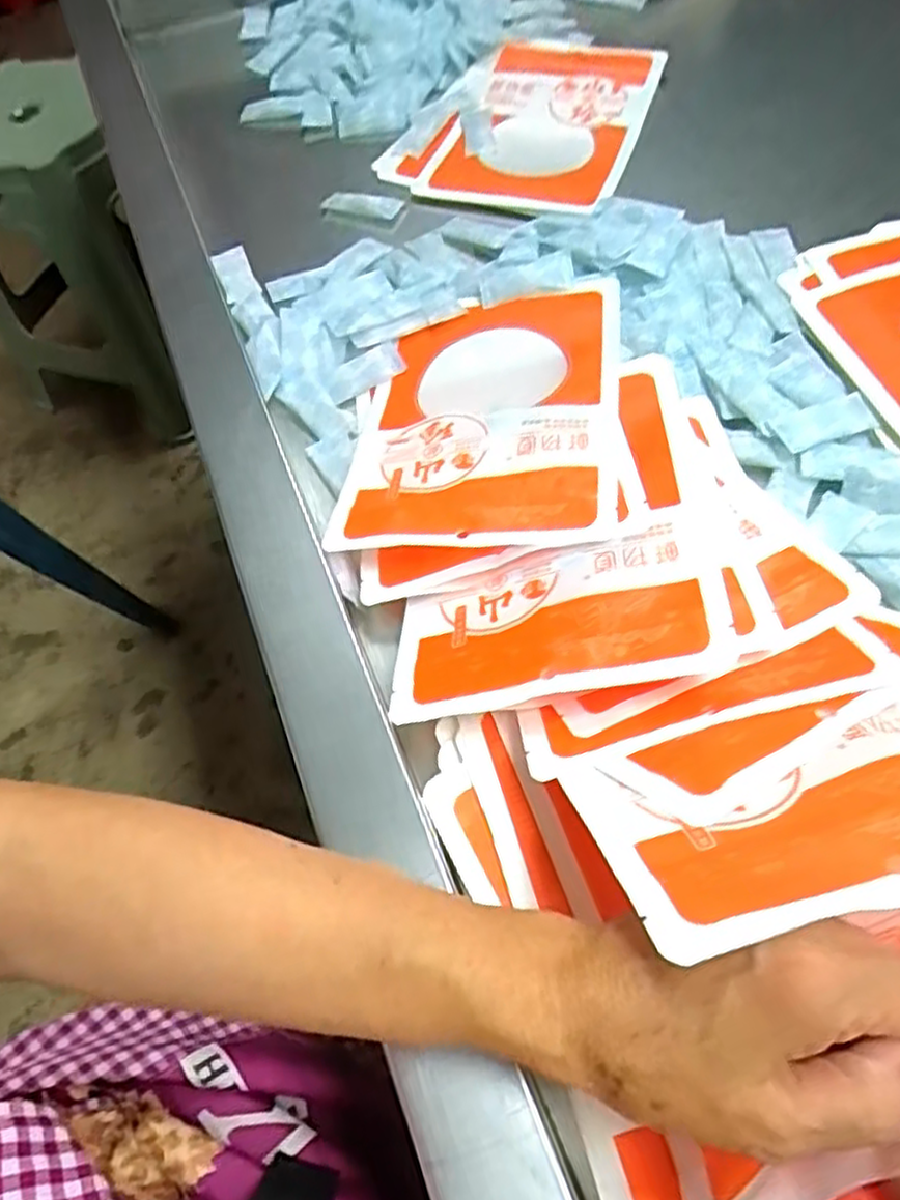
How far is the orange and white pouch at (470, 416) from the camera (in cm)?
48.2
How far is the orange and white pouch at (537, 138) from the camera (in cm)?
67.7
